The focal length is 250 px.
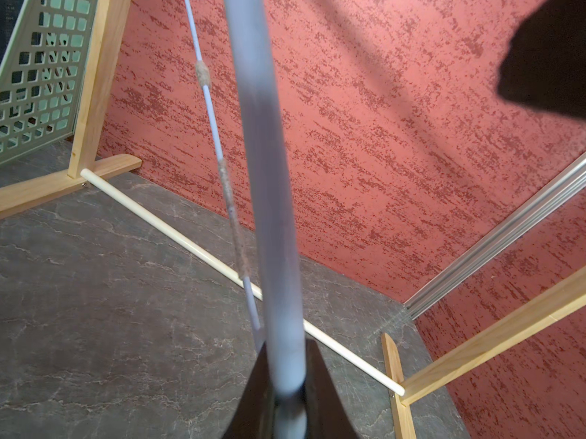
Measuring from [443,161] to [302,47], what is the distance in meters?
0.340

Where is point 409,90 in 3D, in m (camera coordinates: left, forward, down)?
(-0.199, 0.425, -0.207)

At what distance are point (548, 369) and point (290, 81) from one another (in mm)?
660

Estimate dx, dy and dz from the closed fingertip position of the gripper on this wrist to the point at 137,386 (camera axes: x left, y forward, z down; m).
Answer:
(0.147, 0.138, 0.100)

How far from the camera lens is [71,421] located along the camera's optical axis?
194 millimetres

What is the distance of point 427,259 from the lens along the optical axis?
2.102ft

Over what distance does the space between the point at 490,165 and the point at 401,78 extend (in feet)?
0.885

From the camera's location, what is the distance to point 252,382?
0.238 ft

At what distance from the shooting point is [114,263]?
0.301m

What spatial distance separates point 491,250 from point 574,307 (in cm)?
35.2

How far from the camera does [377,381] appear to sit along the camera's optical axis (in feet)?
1.394

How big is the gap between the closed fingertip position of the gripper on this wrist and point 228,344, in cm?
25.6

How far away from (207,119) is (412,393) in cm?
53.8

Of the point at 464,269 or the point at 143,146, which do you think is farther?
the point at 464,269

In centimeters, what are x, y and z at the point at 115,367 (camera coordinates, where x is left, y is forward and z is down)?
(17.1, 23.4, 13.3)

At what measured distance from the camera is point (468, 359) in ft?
1.145

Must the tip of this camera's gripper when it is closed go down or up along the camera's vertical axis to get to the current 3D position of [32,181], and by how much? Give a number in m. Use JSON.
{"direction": "up", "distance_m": 0.094}

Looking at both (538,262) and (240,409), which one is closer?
(240,409)

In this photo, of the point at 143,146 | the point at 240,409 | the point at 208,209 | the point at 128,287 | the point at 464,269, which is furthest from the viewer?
the point at 464,269

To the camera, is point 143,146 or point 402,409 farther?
point 143,146

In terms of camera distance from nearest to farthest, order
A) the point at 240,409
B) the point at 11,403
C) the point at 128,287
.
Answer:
1. the point at 240,409
2. the point at 11,403
3. the point at 128,287

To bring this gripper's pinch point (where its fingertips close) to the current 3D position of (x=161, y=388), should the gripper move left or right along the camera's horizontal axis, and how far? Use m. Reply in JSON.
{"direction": "left", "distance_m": 0.129}

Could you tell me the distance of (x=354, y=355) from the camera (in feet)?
1.319

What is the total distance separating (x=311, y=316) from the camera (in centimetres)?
44.2

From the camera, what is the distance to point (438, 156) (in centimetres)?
49.4

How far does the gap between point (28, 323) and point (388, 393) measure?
482 millimetres

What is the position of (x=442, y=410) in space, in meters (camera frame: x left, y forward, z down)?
(-0.274, 0.466, 0.328)
